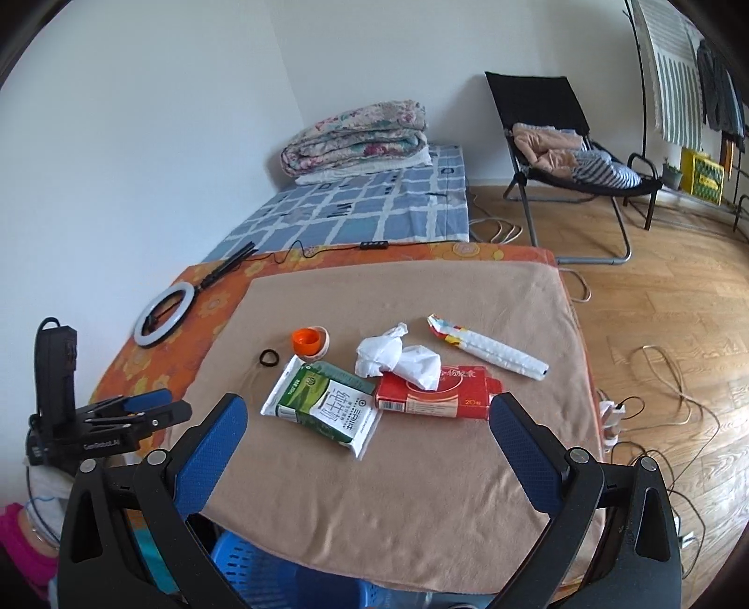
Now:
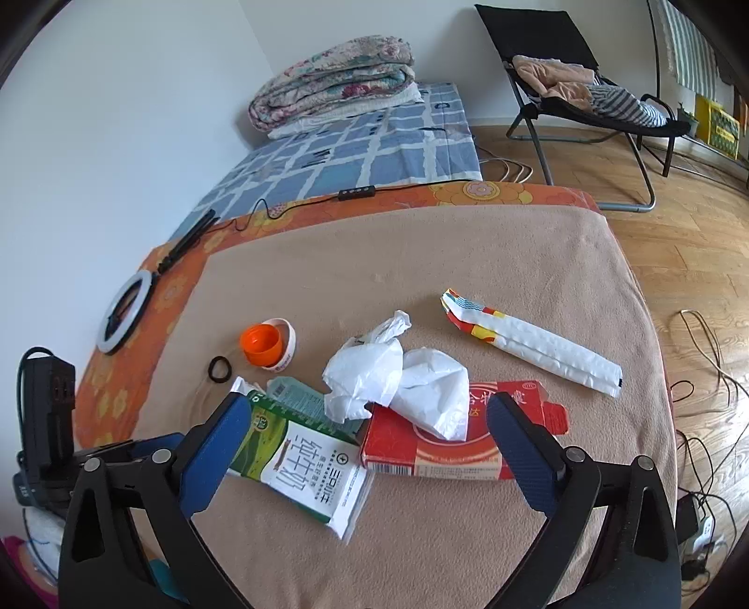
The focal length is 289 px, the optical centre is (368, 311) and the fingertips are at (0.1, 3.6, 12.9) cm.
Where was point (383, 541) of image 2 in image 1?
[383, 459]
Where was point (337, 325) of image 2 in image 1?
[358, 332]
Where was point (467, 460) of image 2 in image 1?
[437, 400]
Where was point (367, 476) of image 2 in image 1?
[377, 413]
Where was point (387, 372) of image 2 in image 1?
[393, 351]
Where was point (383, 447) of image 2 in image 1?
[388, 392]
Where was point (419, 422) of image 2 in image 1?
[410, 378]
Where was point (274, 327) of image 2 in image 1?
[315, 331]
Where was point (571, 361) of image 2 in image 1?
[509, 358]
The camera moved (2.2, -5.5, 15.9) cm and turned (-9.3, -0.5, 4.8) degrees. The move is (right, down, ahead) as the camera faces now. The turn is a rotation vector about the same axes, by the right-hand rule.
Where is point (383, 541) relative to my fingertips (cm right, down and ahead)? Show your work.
Match in image 1: (383, 459)
Lens distortion: too large to triangulate
Estimated depth ≈ 17.2 cm
Right of the camera ≈ 1.2 cm
Down from the camera ≈ 17.9 cm
Offset = (right, down, depth) - fingertips = (1.2, 17.9, 17.2) - (0.1, 3.6, 12.9) = (1.1, 14.3, 4.3) cm
Is that point where the fingertips would close? no
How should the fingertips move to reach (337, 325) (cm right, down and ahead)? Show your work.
Match in image 1: (358, 332)
Lens distortion: small
Without the rotation = (358, 332) rotated by (9.3, 0.5, -4.8) degrees = (360, 286)
Parallax in y = 286 - 325 = -39 px
Pixels from centre = 286 - 311 = -25 px
Depth = (focal length · move down - pixels from centre · move ahead) / parallax = (289 · (-5.5) - (-25) · 15.9) / (-39) = (-1589.5 - (-397.5)) / (-39) = -1192 / (-39) = 30.6 cm
Right of the camera = (x - centre x) · depth / focal length = (337 - 368) · 30.6 / 289 = -3.3 cm
Down from the camera = (y - centre y) · depth / focal length = (325 - 311) · 30.6 / 289 = 1.5 cm
Offset = (right, down, depth) - fingertips = (-3.3, 1.5, 30.6) - (0.1, 3.6, 12.9) = (-3.4, -2.1, 17.7) cm
Is that point where the fingertips would close? no
